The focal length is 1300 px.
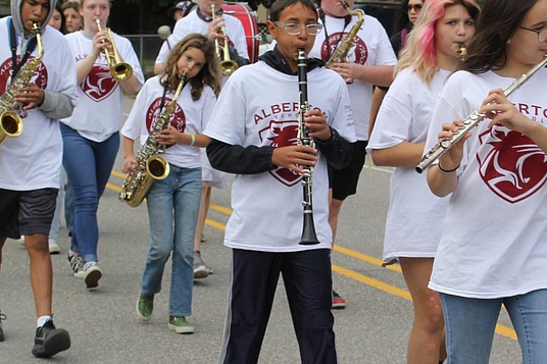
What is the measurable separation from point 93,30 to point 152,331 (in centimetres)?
266

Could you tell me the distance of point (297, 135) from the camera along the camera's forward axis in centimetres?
550

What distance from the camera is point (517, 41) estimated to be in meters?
4.31

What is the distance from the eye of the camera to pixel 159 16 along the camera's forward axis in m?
37.6

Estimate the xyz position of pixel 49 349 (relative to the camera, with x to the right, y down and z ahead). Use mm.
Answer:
(-1175, 878, 6904)

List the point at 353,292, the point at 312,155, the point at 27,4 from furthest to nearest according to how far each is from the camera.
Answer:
1. the point at 353,292
2. the point at 27,4
3. the point at 312,155

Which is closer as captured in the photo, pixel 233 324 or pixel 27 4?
pixel 233 324

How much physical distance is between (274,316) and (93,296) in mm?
1343

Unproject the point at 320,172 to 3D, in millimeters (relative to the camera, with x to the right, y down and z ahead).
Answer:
(205, -40, 5602)

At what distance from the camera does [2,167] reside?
23.5 ft

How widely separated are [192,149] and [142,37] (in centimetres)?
2578

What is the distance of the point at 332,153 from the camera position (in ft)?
18.1

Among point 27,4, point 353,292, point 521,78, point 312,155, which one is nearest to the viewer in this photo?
point 521,78

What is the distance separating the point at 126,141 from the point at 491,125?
491 cm

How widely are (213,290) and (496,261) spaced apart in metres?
4.85

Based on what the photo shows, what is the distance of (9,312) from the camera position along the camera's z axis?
818 centimetres

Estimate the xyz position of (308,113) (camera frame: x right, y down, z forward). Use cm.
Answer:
(15, -28, 540)

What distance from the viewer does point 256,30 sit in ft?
38.2

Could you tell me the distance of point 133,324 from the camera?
7897 mm

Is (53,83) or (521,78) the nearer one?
(521,78)

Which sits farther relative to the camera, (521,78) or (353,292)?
(353,292)

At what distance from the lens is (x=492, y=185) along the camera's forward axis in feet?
14.2

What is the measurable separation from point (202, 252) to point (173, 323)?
2.69m
